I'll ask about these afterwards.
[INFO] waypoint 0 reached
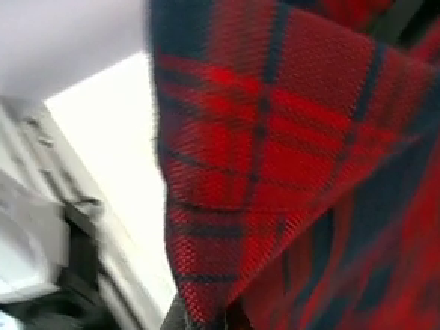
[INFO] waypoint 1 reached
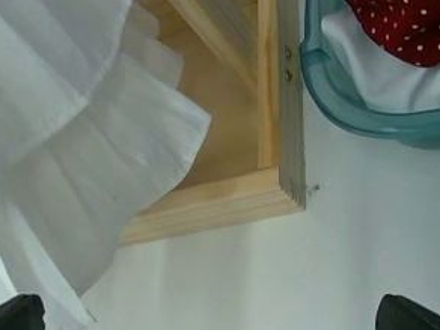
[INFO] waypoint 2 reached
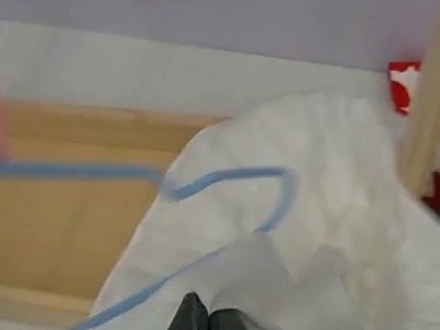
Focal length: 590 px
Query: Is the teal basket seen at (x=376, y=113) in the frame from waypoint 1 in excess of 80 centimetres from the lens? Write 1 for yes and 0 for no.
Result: 0
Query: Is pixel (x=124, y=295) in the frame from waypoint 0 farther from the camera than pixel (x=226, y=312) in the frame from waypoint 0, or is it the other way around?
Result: pixel (x=124, y=295) in the frame from waypoint 0
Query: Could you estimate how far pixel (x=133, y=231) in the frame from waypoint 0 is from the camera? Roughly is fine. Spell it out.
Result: fifty-eight centimetres
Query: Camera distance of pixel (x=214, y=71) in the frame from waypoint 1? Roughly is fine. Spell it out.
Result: fifty-seven centimetres
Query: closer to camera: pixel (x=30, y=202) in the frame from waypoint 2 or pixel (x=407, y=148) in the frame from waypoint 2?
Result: pixel (x=407, y=148) in the frame from waypoint 2
